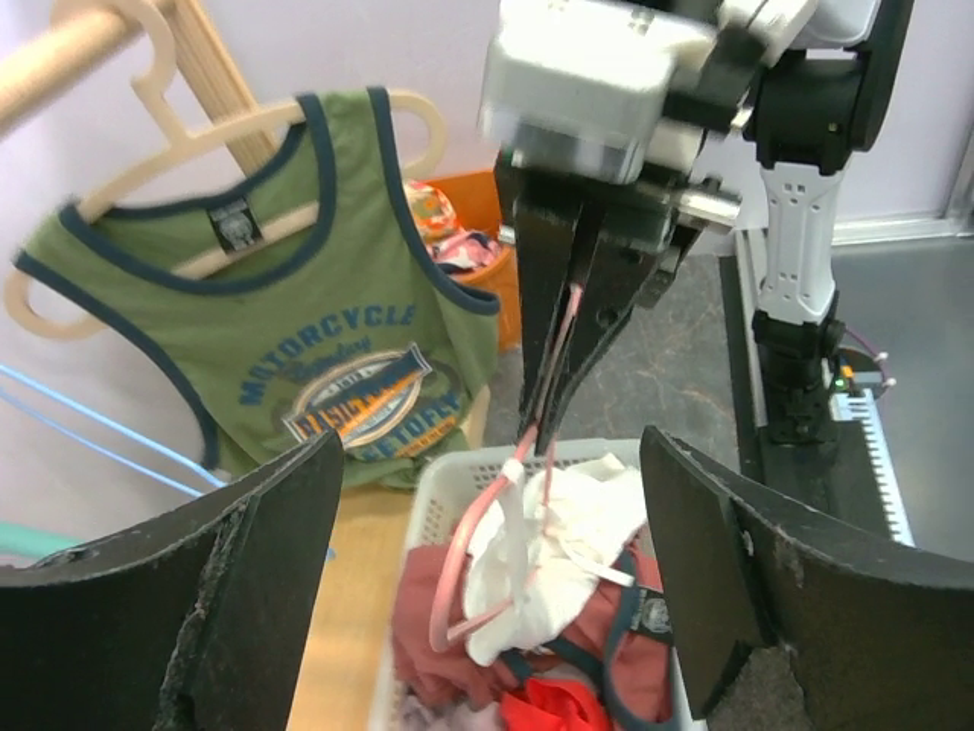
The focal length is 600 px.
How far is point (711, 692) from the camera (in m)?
0.100
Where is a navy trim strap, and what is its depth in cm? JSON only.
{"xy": [481, 303], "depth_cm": 67.1}
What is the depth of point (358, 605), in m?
0.682
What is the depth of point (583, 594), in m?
0.502
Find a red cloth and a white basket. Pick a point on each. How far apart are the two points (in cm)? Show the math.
Red cloth: at (550, 704), depth ≈ 47.3 cm
White basket: at (458, 475), depth ≈ 66.6 cm
Difference in the image plane ≈ 17.1 cm
Depth difference = 66.6 − 47.3 = 19.3 cm
Straight-line distance = √(difference in the image plane² + depth difference²) = √(17.1² + 19.3²) = 25.8 cm
